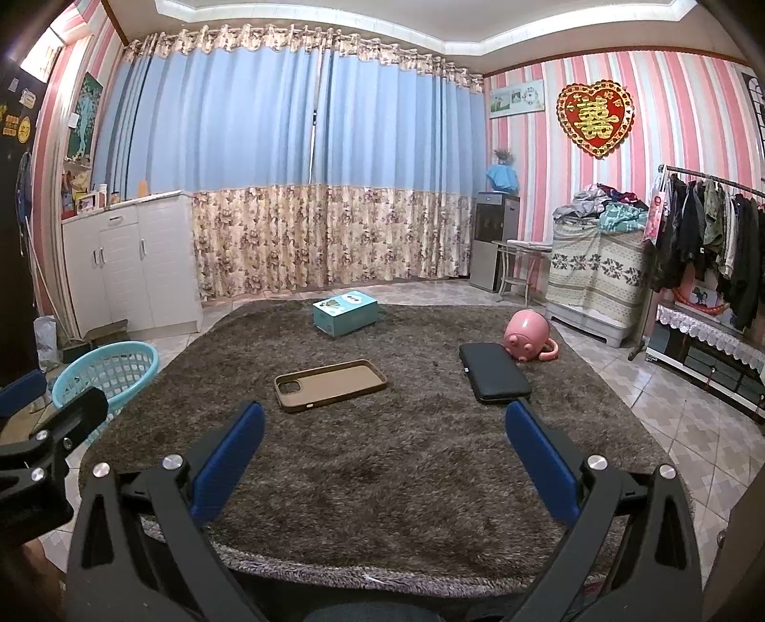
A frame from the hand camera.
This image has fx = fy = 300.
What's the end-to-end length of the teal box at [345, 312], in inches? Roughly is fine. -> 5 inches.
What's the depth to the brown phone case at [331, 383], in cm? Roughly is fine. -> 39 centimetres.
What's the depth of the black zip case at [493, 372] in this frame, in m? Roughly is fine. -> 0.40 metres.
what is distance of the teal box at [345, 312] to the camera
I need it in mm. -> 533 millimetres.
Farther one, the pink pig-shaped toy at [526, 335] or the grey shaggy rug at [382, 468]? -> The pink pig-shaped toy.
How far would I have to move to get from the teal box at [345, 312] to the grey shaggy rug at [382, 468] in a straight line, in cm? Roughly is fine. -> 32 centimetres.
